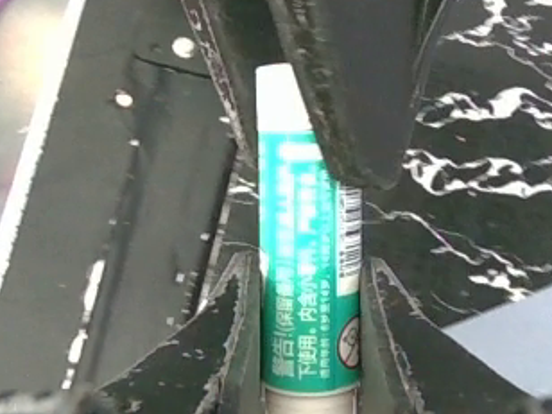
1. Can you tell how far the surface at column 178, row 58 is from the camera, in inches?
The camera is separated from the surface at column 178, row 58 by 18.9 inches.
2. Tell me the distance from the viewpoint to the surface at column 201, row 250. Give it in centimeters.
The estimated depth of the surface at column 201, row 250 from the camera is 47.1 centimeters.
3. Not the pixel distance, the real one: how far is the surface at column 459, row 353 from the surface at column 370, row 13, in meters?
Between the surface at column 459, row 353 and the surface at column 370, row 13, the distance is 0.059 meters.
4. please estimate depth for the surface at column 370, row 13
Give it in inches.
The depth of the surface at column 370, row 13 is 4.6 inches.
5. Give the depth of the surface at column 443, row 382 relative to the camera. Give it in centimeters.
Relative to the camera, the surface at column 443, row 382 sits at a depth of 8.3 centimeters.
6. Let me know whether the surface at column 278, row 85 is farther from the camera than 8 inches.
no
